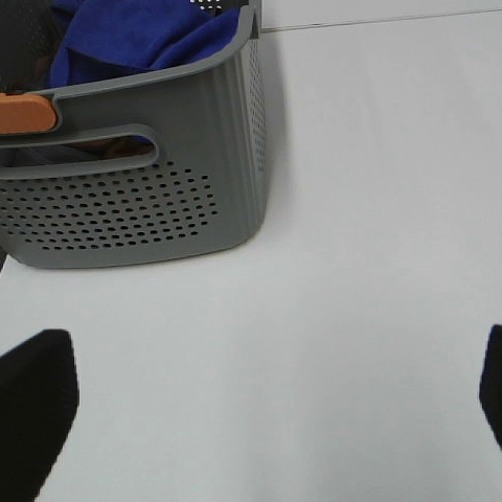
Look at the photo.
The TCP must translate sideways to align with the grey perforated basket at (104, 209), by 0.128 m left.
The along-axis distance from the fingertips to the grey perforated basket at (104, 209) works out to 0.269 m.
